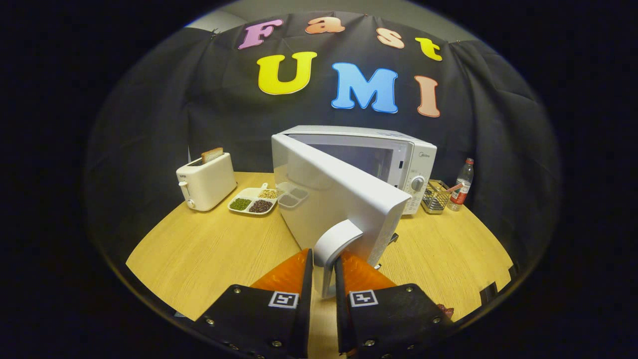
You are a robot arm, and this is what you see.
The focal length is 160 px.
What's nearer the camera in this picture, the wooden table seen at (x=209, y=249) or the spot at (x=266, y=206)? the wooden table seen at (x=209, y=249)
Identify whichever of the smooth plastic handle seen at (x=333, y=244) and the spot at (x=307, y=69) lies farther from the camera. the spot at (x=307, y=69)
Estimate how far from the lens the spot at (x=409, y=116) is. 69.1 cm
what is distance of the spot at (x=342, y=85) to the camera 64.0 cm
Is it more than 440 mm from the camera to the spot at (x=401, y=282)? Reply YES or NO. NO
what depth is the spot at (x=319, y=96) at 67.2 cm
